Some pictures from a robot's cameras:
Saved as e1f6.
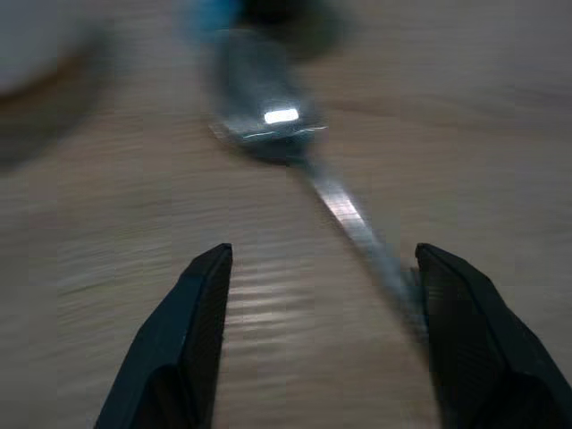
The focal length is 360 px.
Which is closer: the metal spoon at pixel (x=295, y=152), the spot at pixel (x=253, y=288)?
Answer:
spot at pixel (x=253, y=288)
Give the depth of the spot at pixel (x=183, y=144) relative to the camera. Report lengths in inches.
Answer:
5.2
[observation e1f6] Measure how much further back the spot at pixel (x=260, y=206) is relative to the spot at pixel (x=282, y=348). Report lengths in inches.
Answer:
0.9
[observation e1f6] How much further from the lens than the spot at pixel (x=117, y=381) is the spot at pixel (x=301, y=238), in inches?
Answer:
1.9
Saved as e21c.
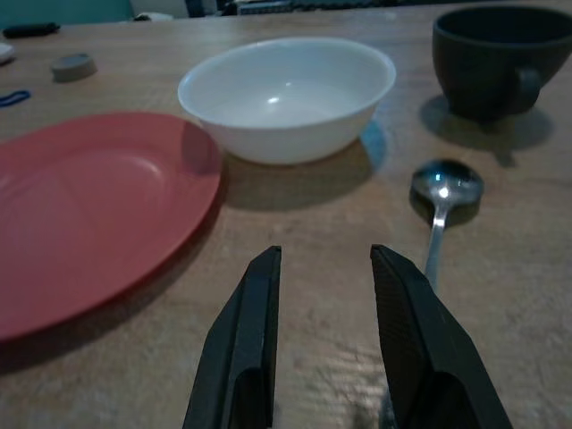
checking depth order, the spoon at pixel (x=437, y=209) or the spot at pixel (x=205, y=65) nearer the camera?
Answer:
spoon at pixel (x=437, y=209)
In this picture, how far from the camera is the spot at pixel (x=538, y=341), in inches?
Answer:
6.2
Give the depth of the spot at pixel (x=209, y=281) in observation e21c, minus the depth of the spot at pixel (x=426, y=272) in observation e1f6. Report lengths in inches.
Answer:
4.3
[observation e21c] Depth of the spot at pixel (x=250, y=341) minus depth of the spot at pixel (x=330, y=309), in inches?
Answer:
-4.4
